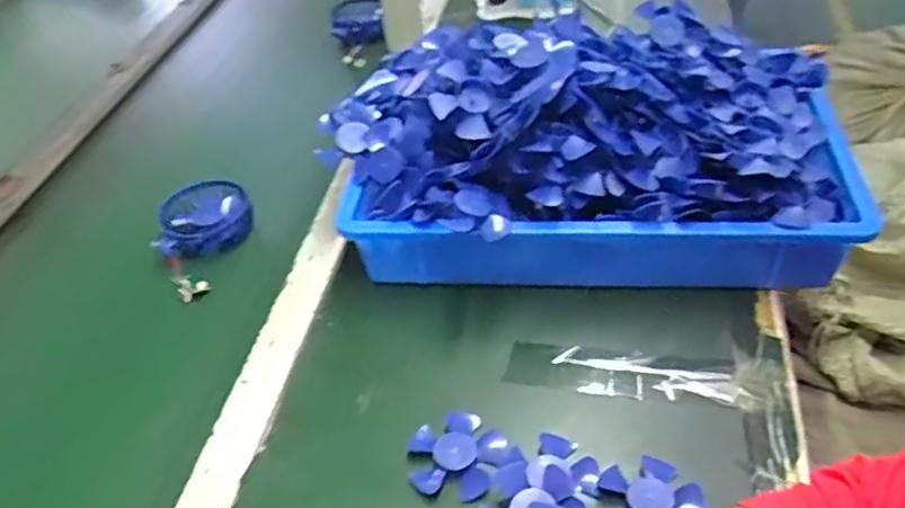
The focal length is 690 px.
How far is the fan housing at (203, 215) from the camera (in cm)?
70.1
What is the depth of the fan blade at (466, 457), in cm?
51.5
